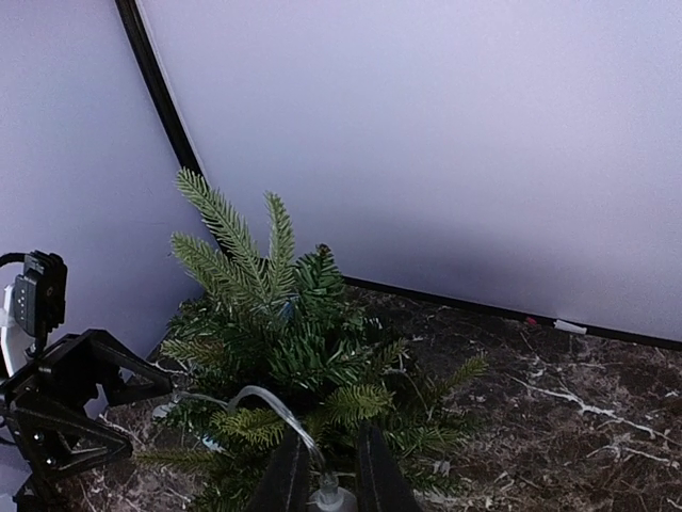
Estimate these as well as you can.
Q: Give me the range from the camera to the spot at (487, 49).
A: 38 centimetres
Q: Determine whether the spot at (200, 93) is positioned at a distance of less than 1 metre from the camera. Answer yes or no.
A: yes
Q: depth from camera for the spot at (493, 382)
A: 51 centimetres
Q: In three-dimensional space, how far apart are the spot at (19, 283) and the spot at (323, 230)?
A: 61 centimetres
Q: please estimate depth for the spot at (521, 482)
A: 38 centimetres
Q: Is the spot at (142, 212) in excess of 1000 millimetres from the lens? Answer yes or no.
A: no
